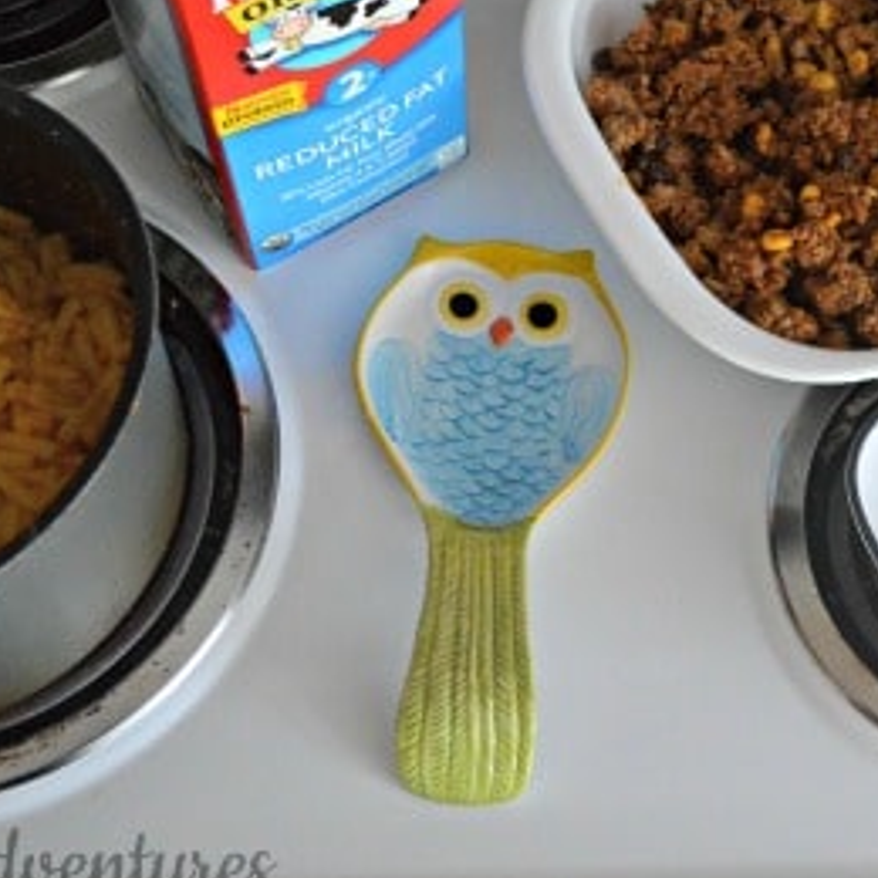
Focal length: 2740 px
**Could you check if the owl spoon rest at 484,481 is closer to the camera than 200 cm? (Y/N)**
Y

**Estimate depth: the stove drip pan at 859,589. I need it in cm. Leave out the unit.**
106.0

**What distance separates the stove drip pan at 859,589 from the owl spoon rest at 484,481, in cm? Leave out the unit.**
15.1

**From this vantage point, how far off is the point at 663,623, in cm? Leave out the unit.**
104.4

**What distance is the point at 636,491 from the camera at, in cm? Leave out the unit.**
106.8

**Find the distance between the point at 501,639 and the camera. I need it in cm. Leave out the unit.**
101.2

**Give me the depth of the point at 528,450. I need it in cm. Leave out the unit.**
106.6

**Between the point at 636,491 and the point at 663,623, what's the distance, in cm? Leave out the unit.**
5.5

